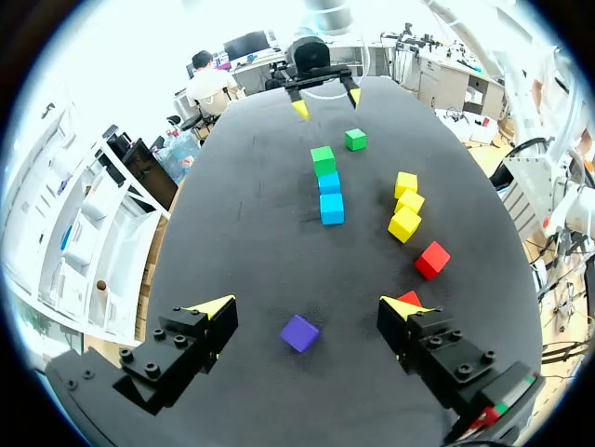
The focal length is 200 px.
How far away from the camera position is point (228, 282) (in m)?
0.254

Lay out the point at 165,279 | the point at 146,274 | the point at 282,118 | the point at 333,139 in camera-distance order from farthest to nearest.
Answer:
the point at 146,274, the point at 282,118, the point at 333,139, the point at 165,279

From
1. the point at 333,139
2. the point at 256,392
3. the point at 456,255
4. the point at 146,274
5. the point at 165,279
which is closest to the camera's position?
the point at 256,392

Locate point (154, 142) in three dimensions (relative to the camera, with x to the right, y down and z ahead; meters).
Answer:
(-1.774, -0.991, 1.619)

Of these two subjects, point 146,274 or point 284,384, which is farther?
point 146,274

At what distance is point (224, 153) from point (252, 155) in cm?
9.4

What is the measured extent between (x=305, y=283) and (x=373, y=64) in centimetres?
316.6

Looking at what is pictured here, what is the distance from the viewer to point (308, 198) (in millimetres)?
307

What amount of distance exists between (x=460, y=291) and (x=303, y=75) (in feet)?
1.470

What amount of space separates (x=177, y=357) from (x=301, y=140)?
0.428 meters

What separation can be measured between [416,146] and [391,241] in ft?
0.782

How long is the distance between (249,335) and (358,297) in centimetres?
14.2

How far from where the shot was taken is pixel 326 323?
20.6 centimetres

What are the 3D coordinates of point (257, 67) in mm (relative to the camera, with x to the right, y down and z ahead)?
(-681, -2250, 2009)

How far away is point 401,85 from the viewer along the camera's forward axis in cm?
183.8

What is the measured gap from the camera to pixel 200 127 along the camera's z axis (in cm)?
191.0

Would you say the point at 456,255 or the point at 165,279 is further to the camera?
the point at 165,279

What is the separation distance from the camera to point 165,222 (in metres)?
1.460

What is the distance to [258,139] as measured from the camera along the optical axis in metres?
0.436

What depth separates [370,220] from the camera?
268mm

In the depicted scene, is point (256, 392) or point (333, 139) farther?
point (333, 139)

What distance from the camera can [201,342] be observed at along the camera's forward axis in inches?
2.41

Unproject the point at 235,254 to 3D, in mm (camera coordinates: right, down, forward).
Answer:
(-105, 40, 276)
